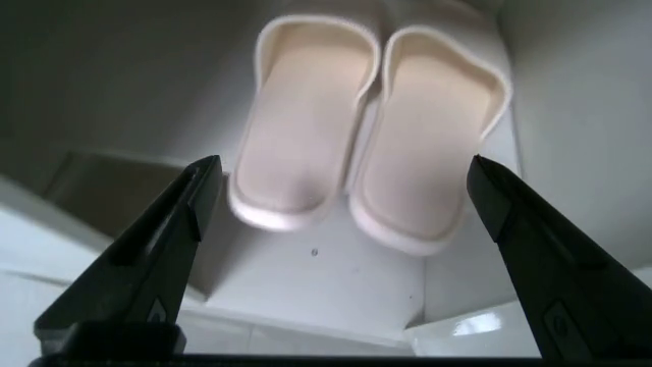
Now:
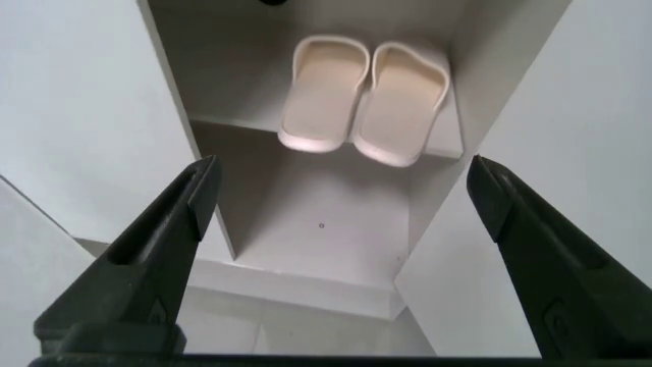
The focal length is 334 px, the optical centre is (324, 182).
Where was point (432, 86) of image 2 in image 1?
[478, 91]
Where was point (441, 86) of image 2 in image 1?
[493, 94]
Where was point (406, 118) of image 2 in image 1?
[438, 157]
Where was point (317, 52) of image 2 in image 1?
[297, 35]
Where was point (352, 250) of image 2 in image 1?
[353, 289]
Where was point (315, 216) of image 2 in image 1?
[306, 241]
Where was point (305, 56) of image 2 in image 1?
[276, 46]
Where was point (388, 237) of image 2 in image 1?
[399, 270]
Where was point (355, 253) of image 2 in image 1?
[356, 293]
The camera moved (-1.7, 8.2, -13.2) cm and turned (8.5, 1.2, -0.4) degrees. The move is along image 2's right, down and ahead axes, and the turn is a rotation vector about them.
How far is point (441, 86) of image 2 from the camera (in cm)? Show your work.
Same point in image 1: (493, 94)
Lens distortion: small
With the camera's turn undone = (493, 94) rotated by (-8.5, -1.2, 0.4) degrees = (480, 147)
Disparity in y = 147 - 86 = 61 px
Pixels from centre = 147 - 182 = -35 px
Depth = (focal length × move down - pixels from centre × move ahead) / disparity = (334 × 8.2 - (-35) × (-13.2)) / 61 = (2738.8 - 462) / 61 = 2276.8 / 61 = 37.3 cm
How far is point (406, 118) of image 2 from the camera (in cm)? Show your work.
Same point in image 1: (438, 157)
Lens distortion: small
With the camera's turn undone = (438, 157) rotated by (-8.5, -1.2, 0.4) degrees = (430, 207)
Disparity in y = 207 - 118 = 89 px
Pixels from centre = 207 - 182 = 25 px
Depth = (focal length × move down - pixels from centre × move ahead) / disparity = (334 × 8.2 - 25 × (-13.2)) / 89 = (2738.8 - (-330)) / 89 = 3068.8 / 89 = 34.5 cm
